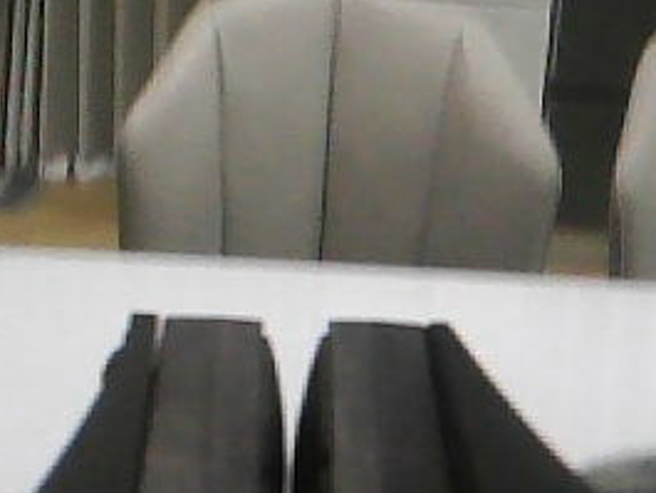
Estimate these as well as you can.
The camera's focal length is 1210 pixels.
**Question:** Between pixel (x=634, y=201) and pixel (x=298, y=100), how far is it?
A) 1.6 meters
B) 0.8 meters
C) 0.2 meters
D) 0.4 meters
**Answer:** D) 0.4 meters

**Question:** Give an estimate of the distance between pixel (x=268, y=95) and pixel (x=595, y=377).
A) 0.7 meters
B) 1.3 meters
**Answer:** A) 0.7 meters

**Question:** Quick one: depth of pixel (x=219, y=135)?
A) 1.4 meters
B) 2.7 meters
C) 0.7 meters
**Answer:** A) 1.4 meters

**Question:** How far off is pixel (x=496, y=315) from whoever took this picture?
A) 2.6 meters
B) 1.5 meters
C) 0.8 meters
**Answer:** C) 0.8 meters

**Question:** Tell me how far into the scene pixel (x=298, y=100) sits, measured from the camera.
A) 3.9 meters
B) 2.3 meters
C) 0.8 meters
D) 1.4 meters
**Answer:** D) 1.4 meters

